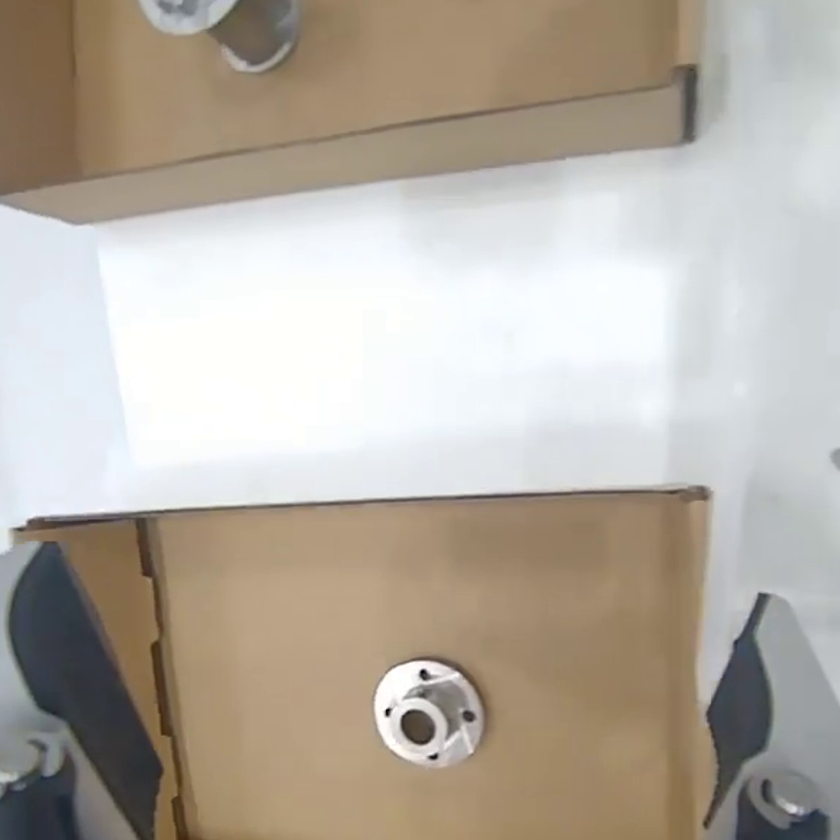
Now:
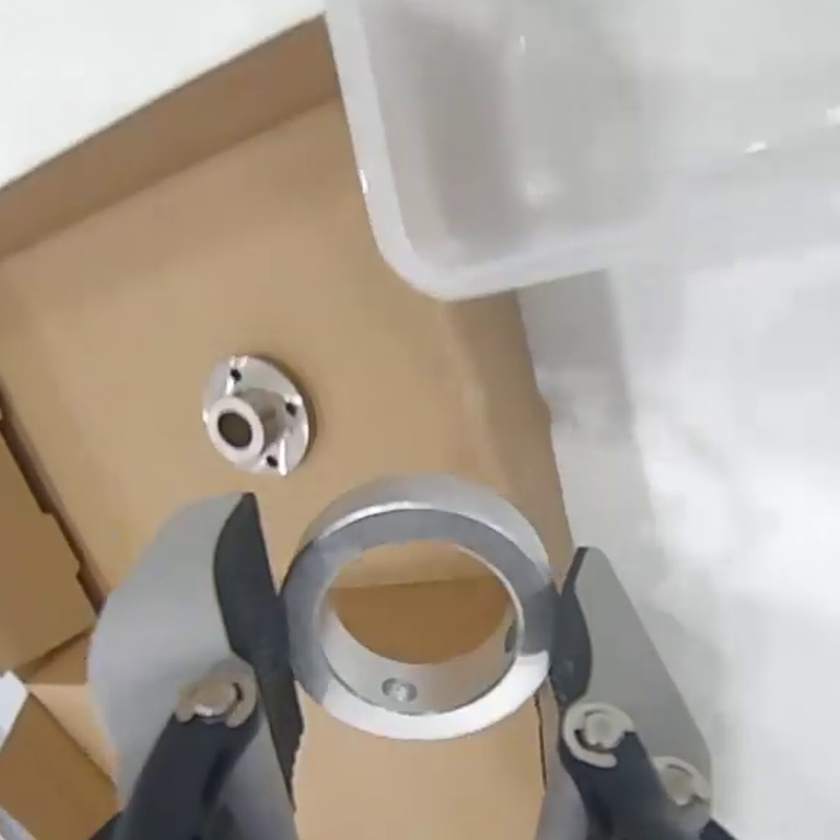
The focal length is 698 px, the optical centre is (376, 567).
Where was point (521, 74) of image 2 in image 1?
[752, 533]
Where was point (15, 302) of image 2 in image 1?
[212, 550]
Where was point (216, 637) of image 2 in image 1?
moved
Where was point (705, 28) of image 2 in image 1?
out of view
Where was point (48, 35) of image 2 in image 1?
[341, 372]
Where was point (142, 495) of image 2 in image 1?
[275, 747]
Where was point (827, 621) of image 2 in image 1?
out of view
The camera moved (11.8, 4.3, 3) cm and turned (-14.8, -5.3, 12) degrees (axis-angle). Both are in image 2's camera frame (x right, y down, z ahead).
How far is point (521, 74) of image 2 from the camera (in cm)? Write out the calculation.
Match in image 1: (752, 533)
Lens distortion: too large to triangulate
Estimated depth ≈ 22.0 cm
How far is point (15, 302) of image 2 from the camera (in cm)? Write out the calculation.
Match in image 1: (212, 550)
Lens distortion: too large to triangulate
Estimated depth ≈ 34.2 cm
